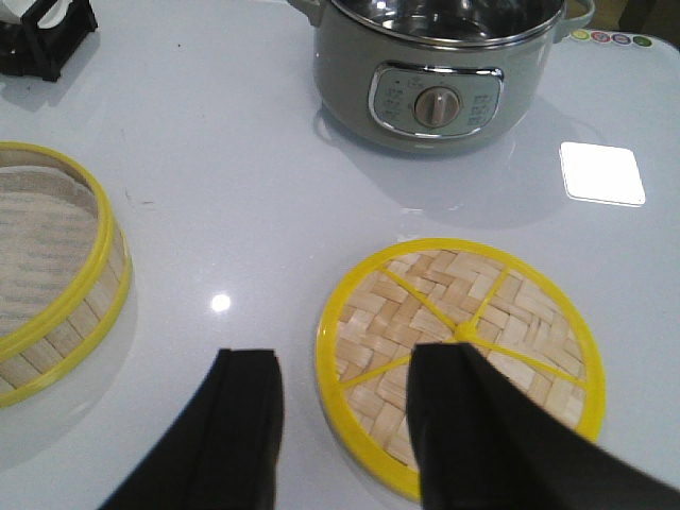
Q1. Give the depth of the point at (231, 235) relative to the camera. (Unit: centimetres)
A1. About 49cm.

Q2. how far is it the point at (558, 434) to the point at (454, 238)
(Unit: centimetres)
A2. Roughly 40cm.

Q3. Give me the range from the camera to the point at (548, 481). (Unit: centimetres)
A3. It's roughly 7cm from the lens.

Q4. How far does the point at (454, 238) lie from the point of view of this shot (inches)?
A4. The depth is 19in.

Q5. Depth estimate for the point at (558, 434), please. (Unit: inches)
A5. 3in from the camera.

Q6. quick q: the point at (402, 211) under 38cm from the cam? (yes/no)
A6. no

